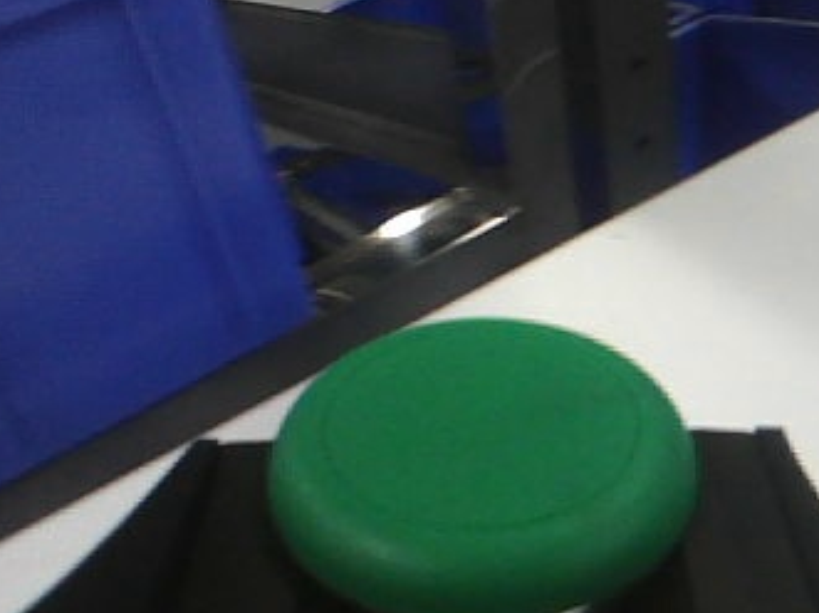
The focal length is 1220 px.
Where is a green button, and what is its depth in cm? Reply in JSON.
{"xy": [483, 473], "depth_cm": 10.7}
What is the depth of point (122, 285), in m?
0.455
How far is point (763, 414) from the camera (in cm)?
36.3
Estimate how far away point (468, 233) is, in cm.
57.6
